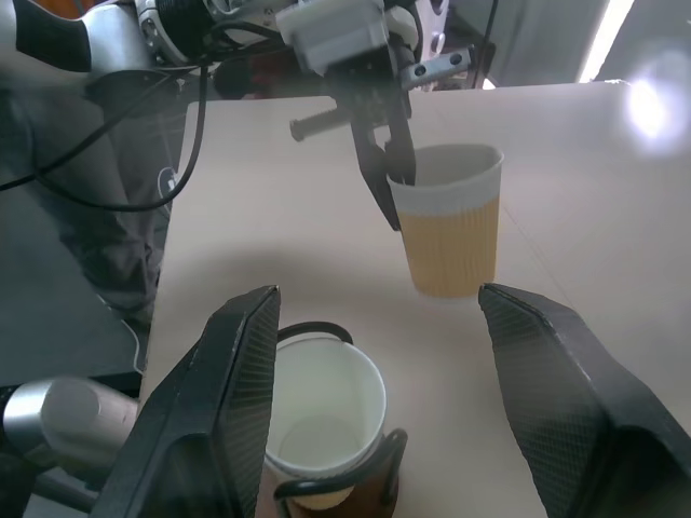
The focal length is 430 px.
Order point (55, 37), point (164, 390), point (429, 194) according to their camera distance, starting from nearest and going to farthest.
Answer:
point (164, 390), point (429, 194), point (55, 37)

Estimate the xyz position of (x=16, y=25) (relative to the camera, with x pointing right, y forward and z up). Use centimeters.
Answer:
(-21.8, 28.4, 15.9)

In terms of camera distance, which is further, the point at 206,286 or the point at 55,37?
the point at 206,286

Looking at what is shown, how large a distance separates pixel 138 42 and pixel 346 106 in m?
0.185

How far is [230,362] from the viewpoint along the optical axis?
6.8cm

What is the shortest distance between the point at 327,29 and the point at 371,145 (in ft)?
0.268

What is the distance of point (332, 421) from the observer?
0.309 m

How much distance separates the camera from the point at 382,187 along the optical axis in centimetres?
26.3

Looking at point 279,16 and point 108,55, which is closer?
point 279,16

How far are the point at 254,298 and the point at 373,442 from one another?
0.552 feet

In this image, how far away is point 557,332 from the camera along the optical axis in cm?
7.2

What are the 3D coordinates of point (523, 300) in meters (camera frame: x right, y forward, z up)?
(0.036, 0.084, -0.008)

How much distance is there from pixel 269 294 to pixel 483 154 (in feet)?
0.686

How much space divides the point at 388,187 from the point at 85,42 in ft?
0.829

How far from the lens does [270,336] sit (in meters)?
0.091

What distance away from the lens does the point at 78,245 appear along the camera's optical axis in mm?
1035

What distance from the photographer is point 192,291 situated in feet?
1.350

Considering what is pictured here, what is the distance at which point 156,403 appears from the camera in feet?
0.207

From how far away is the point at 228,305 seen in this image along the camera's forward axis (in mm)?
85

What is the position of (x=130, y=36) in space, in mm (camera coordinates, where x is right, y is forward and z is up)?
(-156, 313, 167)

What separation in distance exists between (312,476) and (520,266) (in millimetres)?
330

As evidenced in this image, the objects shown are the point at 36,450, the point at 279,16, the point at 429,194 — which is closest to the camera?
the point at 279,16

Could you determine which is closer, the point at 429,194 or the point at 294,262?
the point at 429,194
